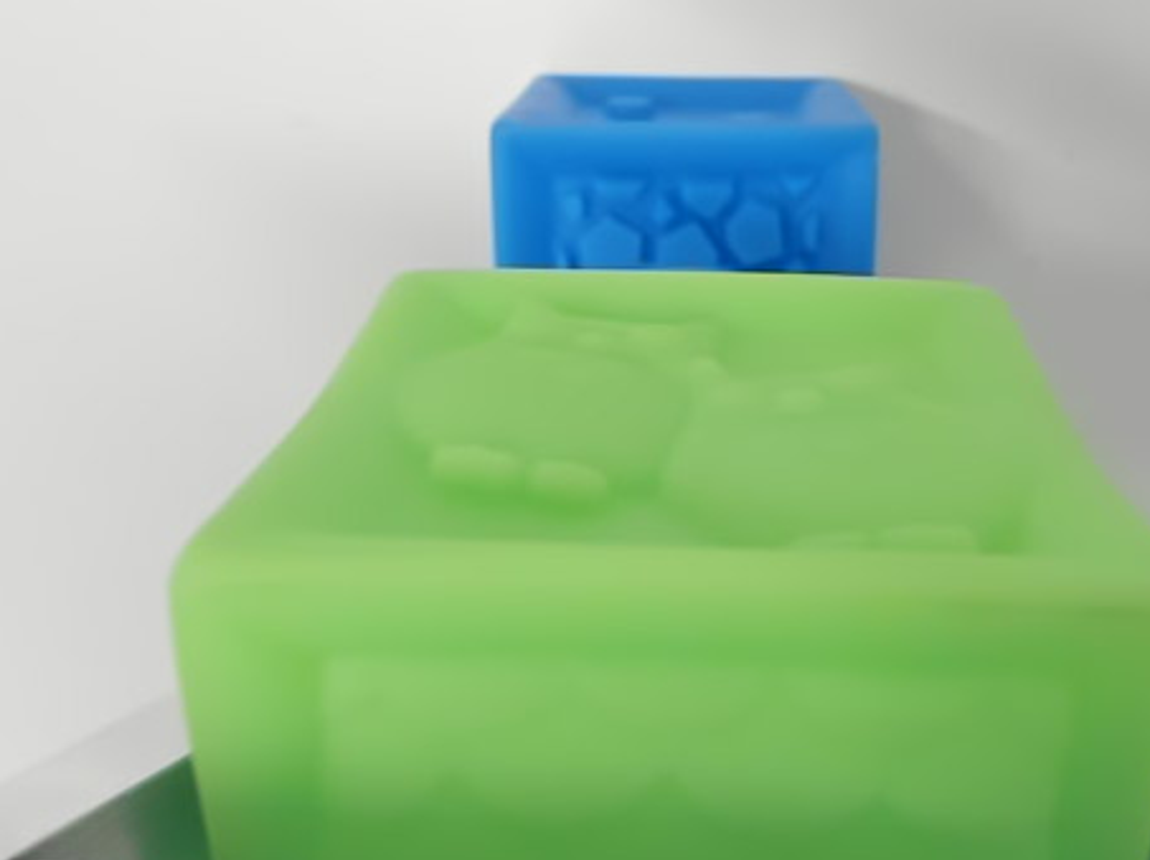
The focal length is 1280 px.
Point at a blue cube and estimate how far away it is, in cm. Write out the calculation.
Position in the image: (689, 176)
Endpoints: (490, 169), (878, 178)
Size in the image = sqrt((878 - 490)^2 + (178 - 169)^2) = 388 px
Physical size: about 5.4 cm
Depth = focal length * physical size / size in the image = 1280 * 5.4 / 388 = 17.8 cm
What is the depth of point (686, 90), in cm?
21.8
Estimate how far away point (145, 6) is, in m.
0.224
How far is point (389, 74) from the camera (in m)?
0.227
